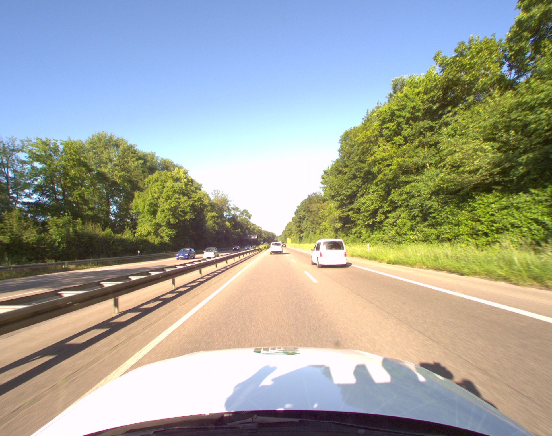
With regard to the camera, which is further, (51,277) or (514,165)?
(51,277)

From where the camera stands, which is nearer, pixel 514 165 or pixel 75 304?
pixel 75 304

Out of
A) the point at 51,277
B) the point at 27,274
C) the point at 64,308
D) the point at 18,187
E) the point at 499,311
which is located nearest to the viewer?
the point at 64,308

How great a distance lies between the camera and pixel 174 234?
2003 inches

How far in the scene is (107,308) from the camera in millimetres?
7801

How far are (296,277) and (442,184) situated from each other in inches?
476

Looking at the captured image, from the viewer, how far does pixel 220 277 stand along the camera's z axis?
13.1 meters

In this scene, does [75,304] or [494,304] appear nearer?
[75,304]

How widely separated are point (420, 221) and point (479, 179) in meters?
7.05

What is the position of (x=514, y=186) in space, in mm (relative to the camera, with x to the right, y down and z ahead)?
(11367, -1440, 13510)

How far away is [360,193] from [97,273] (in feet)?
93.4

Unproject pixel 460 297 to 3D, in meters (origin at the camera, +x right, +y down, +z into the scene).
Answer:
(5.03, 2.15, 7.45)

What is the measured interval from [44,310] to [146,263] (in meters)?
27.6

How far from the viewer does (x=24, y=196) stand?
135 ft

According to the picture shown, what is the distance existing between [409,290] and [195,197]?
1897 inches

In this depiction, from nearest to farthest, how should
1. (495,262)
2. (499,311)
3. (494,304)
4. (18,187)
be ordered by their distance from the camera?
(499,311)
(494,304)
(495,262)
(18,187)

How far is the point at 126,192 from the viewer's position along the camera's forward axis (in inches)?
2525

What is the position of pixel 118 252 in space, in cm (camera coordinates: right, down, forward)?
(-1884, 420, 3244)

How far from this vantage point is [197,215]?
53715 mm

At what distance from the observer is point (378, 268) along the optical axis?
16011 mm

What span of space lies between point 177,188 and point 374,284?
45.0 m

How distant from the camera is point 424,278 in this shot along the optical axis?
11354mm

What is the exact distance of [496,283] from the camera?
9.75 meters
